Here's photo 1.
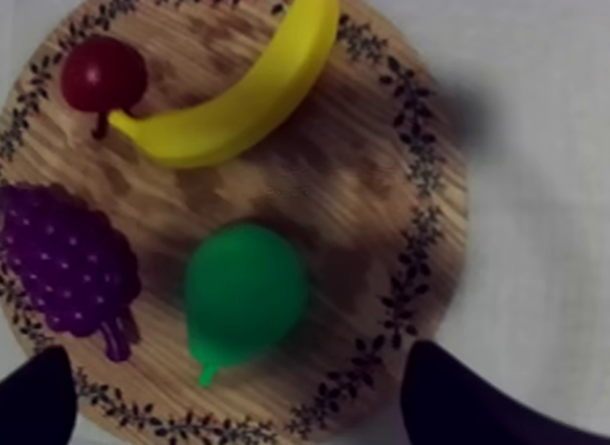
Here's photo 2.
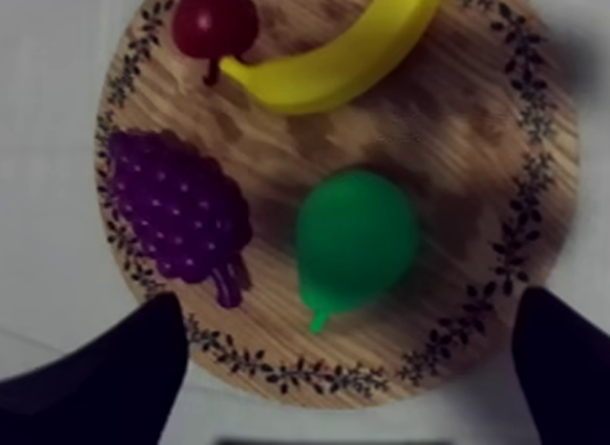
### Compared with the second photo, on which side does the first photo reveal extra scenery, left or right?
right

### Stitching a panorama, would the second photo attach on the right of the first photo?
no

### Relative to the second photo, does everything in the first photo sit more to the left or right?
left

